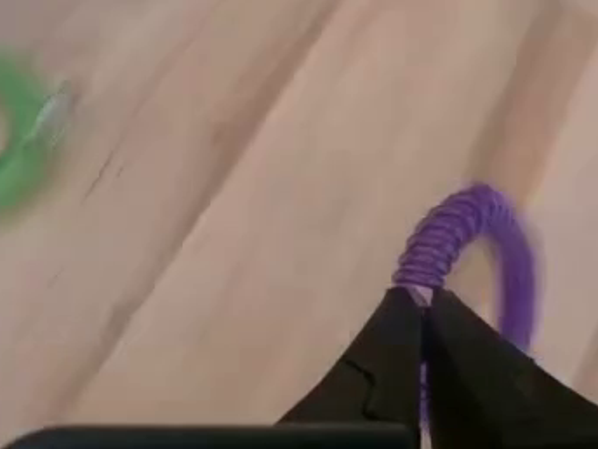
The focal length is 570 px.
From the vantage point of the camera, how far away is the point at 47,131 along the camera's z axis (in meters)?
0.178

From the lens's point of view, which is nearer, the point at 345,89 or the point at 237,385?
the point at 237,385

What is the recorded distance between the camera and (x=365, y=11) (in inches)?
7.92

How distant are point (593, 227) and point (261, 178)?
121 millimetres

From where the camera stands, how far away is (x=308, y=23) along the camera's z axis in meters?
0.197

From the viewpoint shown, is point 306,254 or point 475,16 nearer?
point 306,254

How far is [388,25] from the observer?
0.661 ft

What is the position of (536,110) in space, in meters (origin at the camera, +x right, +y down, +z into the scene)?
(0.090, -0.043, 0.202)

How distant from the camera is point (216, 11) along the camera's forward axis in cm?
19.4

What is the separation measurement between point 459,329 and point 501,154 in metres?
0.130

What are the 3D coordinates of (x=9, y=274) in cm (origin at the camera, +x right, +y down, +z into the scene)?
(-8.0, 1.4, 16.9)

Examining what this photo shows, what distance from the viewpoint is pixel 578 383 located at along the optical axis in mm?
182

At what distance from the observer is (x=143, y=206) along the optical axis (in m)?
0.178

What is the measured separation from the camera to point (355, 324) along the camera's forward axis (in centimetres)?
17.8

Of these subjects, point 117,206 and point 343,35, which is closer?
point 117,206

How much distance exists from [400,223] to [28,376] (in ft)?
0.384

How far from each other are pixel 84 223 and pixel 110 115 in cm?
3.5

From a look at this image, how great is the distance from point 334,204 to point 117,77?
0.079 metres

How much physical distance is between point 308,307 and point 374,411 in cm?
11.6

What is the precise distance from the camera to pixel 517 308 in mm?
185

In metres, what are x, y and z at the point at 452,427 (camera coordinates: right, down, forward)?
(0.021, 0.028, 0.075)
